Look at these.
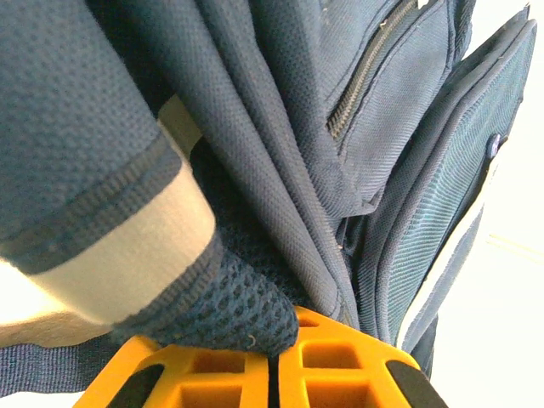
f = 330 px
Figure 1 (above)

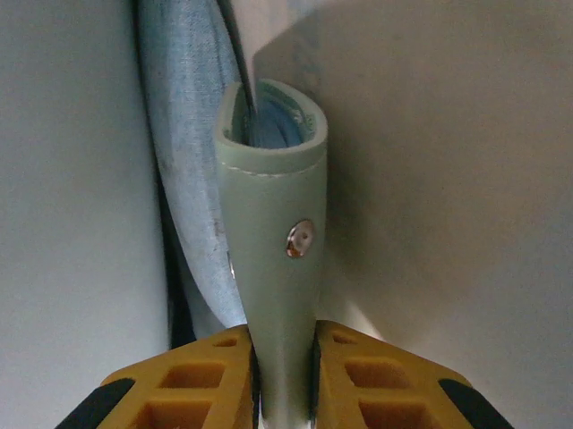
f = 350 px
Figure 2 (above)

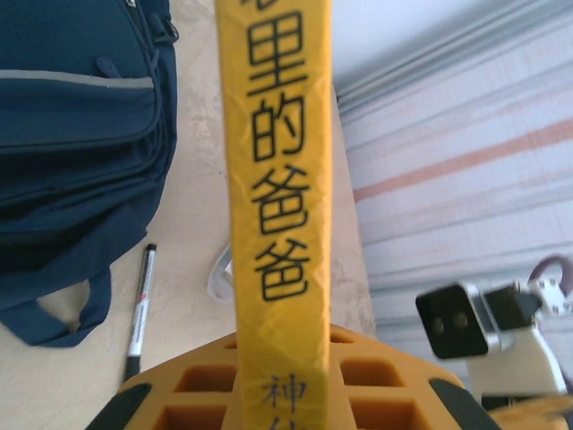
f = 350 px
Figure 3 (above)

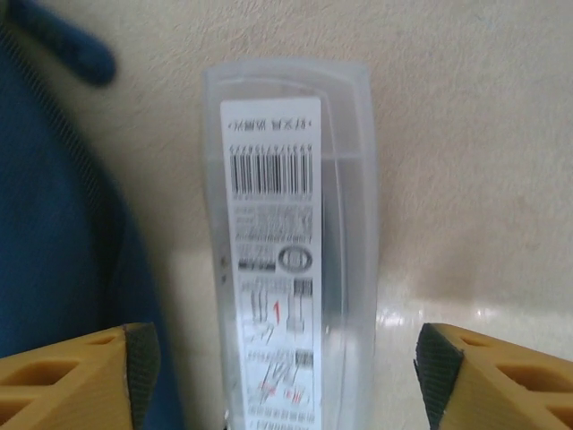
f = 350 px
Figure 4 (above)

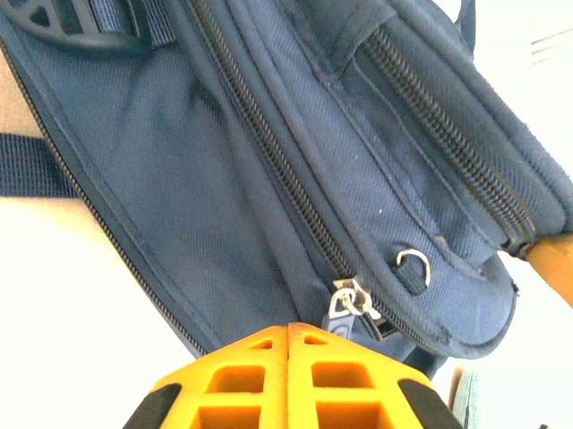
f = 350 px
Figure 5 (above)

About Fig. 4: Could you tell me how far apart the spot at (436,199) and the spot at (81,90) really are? 11.1 cm
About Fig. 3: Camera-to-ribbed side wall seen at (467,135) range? 70.3 cm
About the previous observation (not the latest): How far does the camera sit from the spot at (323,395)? 10.0 cm
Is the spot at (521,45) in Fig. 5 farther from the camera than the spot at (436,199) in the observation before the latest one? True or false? true
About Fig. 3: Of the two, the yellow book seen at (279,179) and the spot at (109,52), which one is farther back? the spot at (109,52)
